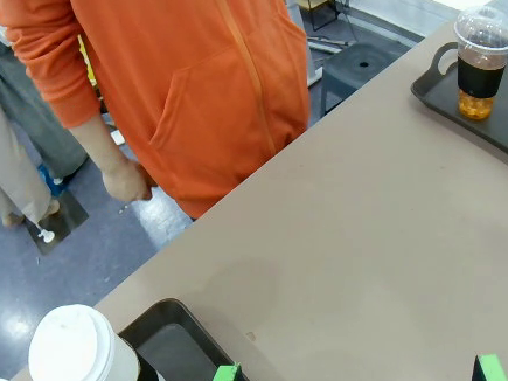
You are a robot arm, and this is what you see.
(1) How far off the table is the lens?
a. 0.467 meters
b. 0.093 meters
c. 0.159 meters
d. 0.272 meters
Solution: a
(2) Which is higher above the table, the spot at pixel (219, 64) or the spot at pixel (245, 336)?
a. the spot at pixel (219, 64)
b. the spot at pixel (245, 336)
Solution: a
